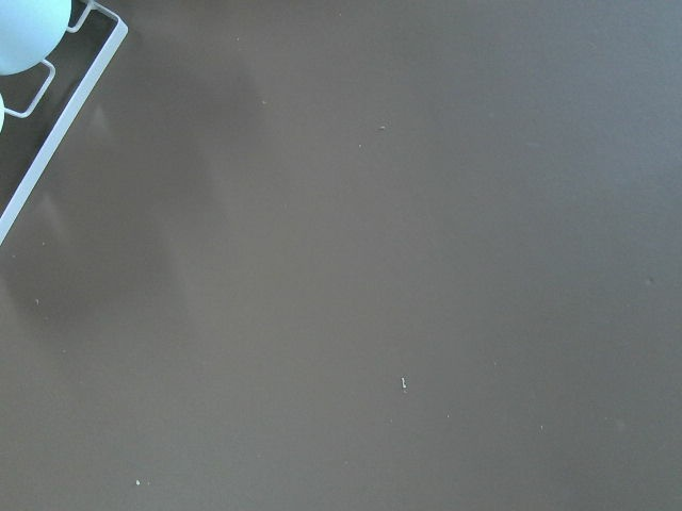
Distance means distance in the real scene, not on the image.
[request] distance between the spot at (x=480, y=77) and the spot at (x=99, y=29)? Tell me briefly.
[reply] About 28.5 cm, straight-line.
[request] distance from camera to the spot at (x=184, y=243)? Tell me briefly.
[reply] 36.4 cm.
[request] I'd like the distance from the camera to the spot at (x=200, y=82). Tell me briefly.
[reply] Somewhere near 36.7 cm.
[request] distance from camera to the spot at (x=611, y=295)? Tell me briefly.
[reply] 36.9 cm.
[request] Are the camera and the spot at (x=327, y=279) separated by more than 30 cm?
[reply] Yes.
